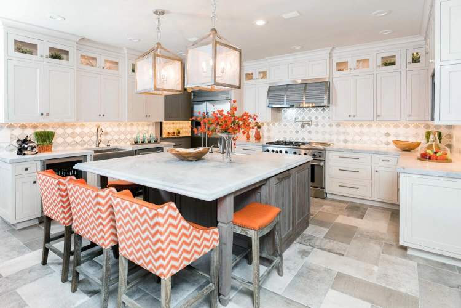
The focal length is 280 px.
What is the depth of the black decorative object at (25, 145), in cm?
380.7
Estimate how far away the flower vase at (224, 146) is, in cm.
304.3
